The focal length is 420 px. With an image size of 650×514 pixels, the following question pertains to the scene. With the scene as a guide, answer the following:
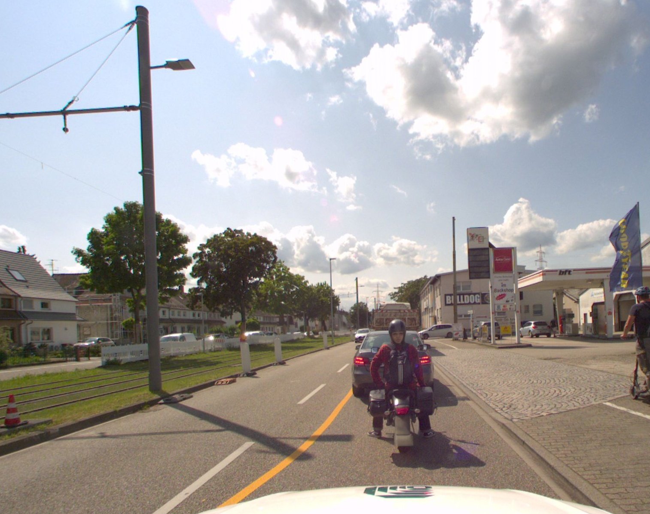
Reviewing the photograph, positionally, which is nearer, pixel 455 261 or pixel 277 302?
pixel 455 261

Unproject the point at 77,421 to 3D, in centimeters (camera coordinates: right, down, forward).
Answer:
(-434, 293, 785)

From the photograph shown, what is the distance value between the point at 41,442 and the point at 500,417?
727cm

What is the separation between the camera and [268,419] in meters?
7.03

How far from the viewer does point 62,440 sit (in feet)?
22.8

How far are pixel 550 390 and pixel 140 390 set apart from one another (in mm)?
10994

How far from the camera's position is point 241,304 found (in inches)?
1643

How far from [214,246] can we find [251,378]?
2999 cm

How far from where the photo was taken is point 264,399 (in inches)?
372

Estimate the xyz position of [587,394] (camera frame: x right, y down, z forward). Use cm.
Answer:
(509, 257, 711)

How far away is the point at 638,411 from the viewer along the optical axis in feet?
18.1

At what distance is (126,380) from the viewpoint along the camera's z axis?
53.5ft

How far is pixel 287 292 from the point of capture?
64674 mm

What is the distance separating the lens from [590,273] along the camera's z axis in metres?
26.5

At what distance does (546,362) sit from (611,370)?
319cm

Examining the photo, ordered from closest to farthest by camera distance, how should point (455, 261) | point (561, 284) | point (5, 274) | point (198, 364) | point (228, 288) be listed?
point (198, 364) → point (561, 284) → point (455, 261) → point (228, 288) → point (5, 274)

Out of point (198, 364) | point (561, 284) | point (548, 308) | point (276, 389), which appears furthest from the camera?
point (548, 308)

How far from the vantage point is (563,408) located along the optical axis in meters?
6.19

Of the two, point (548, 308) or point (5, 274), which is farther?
point (548, 308)

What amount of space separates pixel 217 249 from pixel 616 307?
131 ft

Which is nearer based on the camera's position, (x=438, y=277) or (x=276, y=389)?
(x=276, y=389)

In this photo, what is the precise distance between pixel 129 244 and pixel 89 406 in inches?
756

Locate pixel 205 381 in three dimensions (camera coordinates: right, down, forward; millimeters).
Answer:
(-3623, 3833, 13222)
